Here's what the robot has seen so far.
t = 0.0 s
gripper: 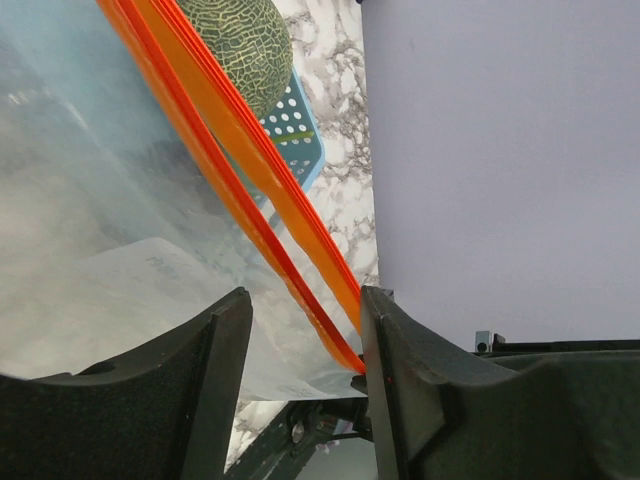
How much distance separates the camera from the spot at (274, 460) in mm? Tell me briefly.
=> The spot at (274, 460) sits about 539 mm away.
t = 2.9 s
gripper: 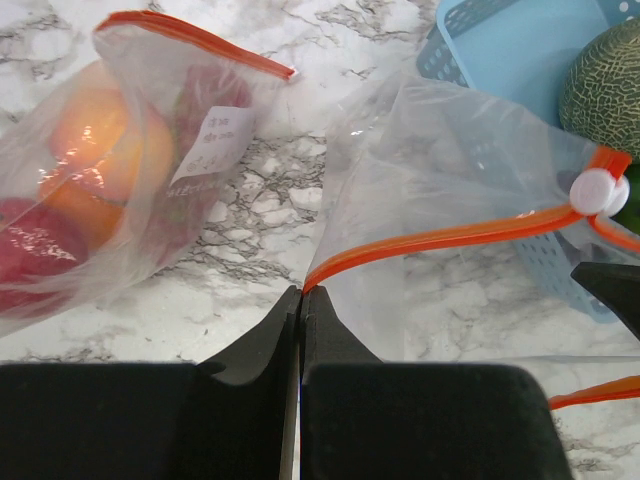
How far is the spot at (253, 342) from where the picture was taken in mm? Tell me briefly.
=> It's roughly 90 mm from the lens.
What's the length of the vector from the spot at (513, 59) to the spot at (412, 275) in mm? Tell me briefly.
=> Estimated: 234 mm.
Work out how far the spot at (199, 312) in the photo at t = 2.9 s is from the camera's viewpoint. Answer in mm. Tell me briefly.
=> It's 378 mm away.
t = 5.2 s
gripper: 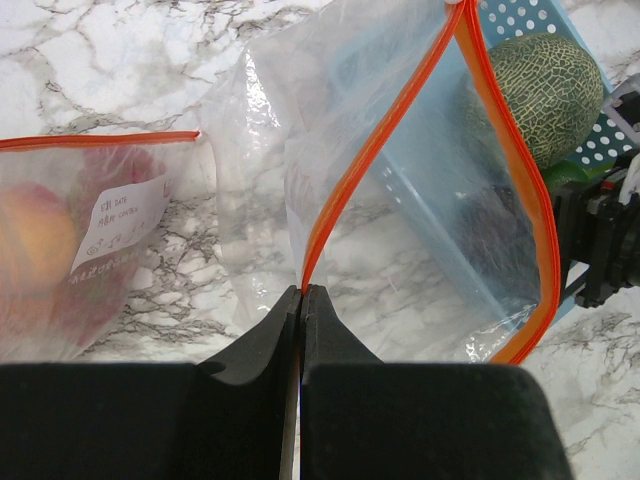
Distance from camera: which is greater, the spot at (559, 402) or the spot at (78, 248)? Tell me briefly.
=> The spot at (559, 402) is further.
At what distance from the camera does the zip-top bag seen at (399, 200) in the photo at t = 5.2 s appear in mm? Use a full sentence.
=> The zip-top bag seen at (399, 200) in the photo at t = 5.2 s sits about 389 mm away.
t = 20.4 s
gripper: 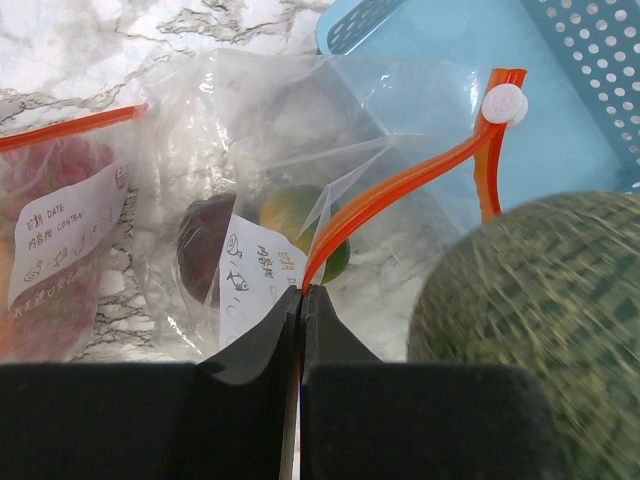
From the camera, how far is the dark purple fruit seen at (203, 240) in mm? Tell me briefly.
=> 319 mm, roughly.
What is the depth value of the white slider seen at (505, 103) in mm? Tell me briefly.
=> I'd say 138 mm.
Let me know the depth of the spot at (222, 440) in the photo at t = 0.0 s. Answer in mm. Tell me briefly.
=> Around 104 mm.
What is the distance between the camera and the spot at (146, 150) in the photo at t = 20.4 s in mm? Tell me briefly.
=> Depth: 316 mm.
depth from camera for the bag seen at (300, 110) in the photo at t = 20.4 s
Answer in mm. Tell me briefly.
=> I'd say 328 mm.
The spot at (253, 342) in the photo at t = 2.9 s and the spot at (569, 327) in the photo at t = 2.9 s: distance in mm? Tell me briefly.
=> About 427 mm apart.
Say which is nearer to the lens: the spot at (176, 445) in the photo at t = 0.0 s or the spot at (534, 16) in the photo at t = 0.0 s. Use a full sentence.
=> The spot at (176, 445) in the photo at t = 0.0 s sits closer.
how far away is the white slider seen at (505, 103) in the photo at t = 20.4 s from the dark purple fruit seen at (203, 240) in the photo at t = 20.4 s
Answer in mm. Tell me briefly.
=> I get 248 mm.
